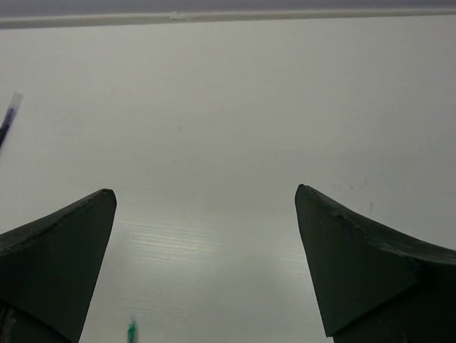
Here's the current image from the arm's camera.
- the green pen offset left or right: Left 3.5 in
